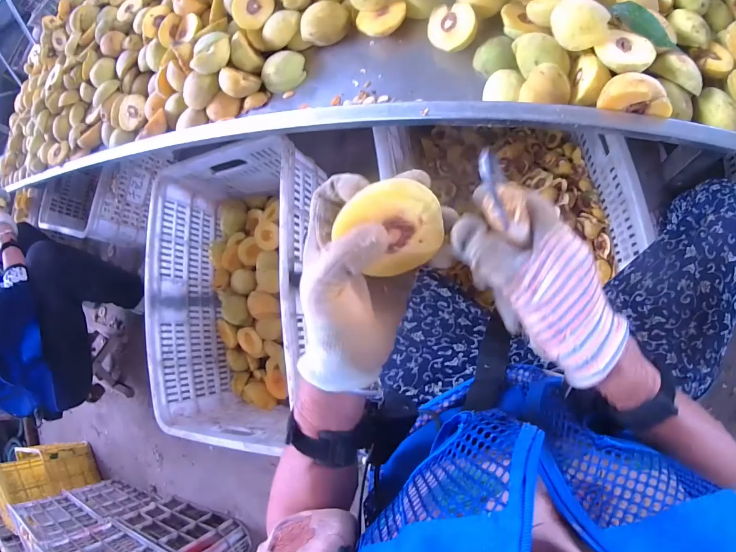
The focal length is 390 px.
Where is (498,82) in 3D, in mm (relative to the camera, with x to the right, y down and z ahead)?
(130, -204, 348)

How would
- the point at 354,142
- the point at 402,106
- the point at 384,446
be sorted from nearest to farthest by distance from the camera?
the point at 384,446 → the point at 402,106 → the point at 354,142

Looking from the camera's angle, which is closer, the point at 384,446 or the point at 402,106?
the point at 384,446

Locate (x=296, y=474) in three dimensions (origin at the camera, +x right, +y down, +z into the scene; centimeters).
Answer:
(-6.3, 16.0, 27.8)

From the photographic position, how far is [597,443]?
0.197 meters

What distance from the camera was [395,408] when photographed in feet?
1.010

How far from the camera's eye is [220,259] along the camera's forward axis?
2.713ft

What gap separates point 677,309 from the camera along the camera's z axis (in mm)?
292

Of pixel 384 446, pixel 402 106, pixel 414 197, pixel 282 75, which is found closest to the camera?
pixel 414 197

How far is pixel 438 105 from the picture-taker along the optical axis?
1.113ft

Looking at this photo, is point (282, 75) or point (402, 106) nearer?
point (402, 106)

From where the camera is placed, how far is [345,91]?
440 millimetres

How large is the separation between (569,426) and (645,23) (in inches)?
15.79

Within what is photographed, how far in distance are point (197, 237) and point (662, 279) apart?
0.874 meters

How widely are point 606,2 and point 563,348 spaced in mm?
411

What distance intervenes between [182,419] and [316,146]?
0.707 m

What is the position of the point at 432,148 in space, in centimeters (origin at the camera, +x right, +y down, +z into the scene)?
(13.0, -26.8, 76.7)

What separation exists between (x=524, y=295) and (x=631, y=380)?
9.4 cm

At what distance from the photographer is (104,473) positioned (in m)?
1.088

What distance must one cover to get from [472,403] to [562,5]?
1.330 feet

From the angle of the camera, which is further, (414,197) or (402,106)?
(402,106)

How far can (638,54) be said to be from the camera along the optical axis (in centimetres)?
25.2

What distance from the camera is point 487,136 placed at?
743mm
